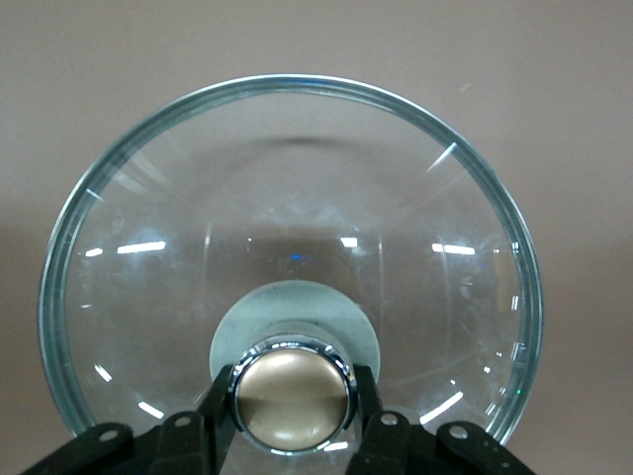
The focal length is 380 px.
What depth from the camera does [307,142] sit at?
254 millimetres

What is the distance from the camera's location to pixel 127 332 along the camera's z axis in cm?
23.9

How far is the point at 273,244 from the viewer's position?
0.253 metres

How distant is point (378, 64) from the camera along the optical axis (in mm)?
254

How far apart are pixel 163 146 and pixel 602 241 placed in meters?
0.304

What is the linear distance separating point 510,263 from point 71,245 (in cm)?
24.6

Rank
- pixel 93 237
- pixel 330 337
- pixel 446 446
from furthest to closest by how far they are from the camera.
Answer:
pixel 93 237, pixel 330 337, pixel 446 446

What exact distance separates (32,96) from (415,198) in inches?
10.38

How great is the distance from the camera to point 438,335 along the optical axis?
248 millimetres

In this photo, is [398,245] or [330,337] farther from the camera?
[398,245]

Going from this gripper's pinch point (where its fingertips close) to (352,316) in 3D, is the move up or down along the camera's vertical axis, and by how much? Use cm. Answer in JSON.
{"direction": "up", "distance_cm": 3.3}

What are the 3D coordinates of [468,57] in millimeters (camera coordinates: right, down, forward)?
(99, -123, 254)

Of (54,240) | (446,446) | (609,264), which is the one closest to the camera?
(446,446)

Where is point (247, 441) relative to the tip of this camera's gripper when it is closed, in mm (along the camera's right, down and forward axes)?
(-28, 46, 41)

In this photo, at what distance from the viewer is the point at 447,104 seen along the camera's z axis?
257 millimetres

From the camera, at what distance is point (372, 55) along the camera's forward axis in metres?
0.253

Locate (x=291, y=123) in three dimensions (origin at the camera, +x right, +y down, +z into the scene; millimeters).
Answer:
(-19, -78, 253)

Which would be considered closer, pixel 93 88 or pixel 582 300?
pixel 93 88

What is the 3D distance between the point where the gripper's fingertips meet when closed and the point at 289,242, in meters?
0.109

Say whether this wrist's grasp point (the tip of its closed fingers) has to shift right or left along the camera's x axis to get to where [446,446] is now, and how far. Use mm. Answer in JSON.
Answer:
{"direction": "right", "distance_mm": 45}

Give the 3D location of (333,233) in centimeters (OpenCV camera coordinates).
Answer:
(0.9, -0.6, 25.4)

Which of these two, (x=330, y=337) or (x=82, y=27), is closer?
(x=330, y=337)

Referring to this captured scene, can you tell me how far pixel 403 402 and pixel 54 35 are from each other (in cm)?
32.6

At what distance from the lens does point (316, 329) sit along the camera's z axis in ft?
0.468

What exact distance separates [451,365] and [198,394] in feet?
0.568

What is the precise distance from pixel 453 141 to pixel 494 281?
10.8cm

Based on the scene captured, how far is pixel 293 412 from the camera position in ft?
0.420
